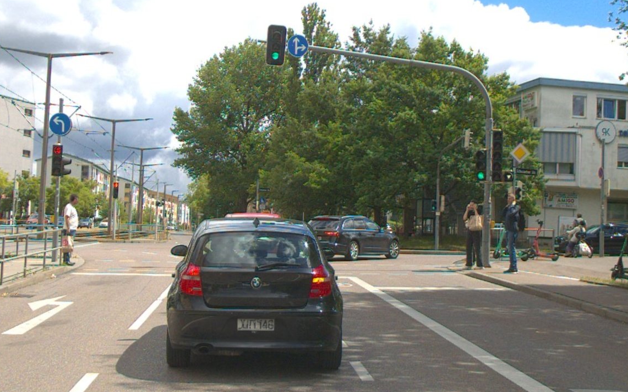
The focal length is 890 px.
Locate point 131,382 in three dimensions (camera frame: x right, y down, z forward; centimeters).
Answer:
(-161, 156, 776)

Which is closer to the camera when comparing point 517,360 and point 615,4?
point 517,360

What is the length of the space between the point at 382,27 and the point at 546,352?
5867cm

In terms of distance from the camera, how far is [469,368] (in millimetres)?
9038

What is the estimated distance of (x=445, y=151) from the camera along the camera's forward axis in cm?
5077

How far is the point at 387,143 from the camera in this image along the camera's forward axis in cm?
6347

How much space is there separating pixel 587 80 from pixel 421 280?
43048 millimetres

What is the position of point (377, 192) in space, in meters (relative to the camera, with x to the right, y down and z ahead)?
(3.80, -0.21, 53.24)

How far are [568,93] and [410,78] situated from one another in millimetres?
11742

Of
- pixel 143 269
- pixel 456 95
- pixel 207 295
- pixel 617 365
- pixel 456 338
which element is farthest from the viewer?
pixel 456 95

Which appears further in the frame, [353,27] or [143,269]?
[353,27]

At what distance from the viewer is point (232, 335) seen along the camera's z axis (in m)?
7.67

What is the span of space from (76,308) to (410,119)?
3945cm

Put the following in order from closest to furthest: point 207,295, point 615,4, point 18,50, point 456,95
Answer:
point 207,295
point 615,4
point 18,50
point 456,95

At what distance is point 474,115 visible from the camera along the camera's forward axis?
55.2 m

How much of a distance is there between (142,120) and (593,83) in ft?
124

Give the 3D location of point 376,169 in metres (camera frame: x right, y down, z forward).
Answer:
(4.32, -1.77, 62.25)

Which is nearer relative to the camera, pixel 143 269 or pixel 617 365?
pixel 617 365

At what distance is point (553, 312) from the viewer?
560 inches

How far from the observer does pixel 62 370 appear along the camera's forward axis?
8267 millimetres

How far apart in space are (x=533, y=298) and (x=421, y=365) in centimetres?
792

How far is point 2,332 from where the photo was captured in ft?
34.5

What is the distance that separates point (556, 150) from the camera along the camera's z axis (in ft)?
191
